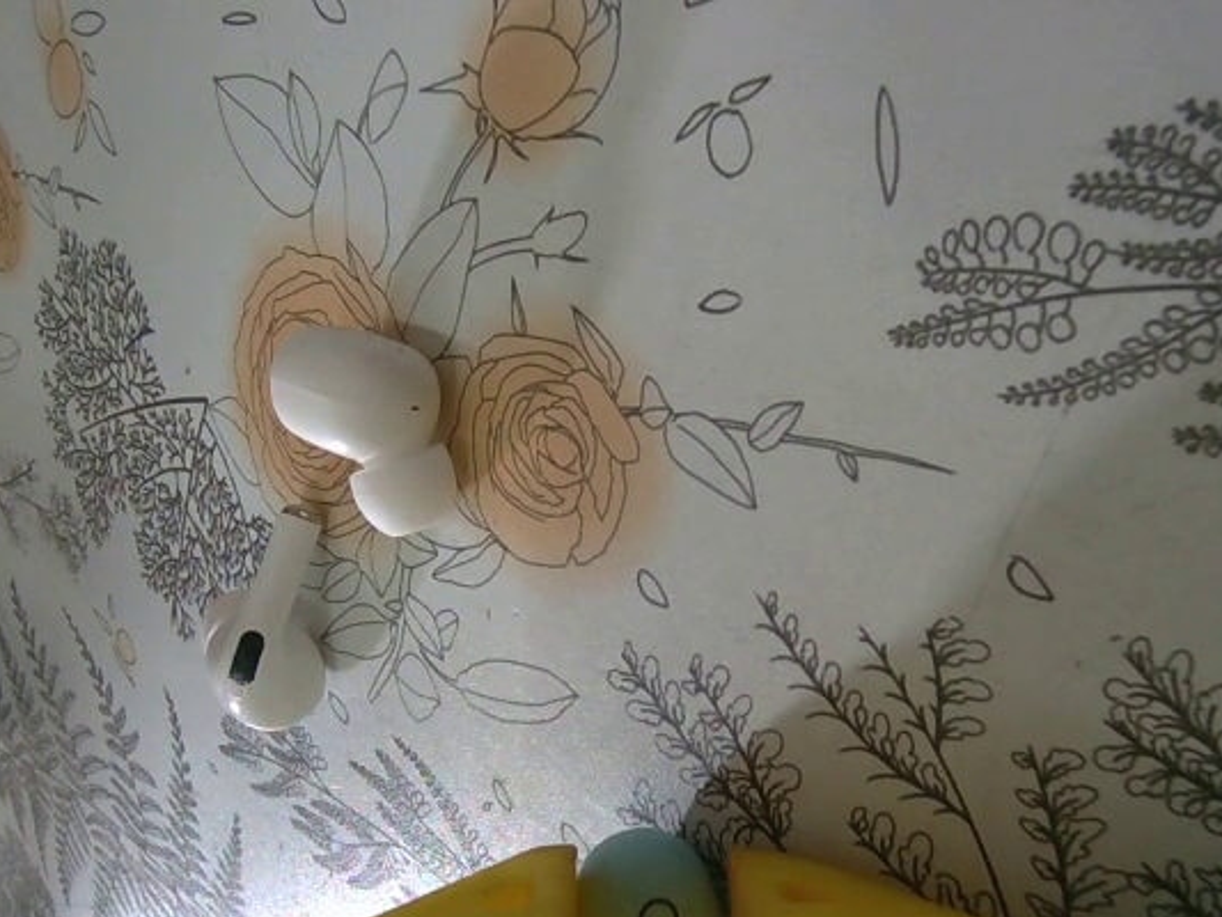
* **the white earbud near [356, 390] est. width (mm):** 14
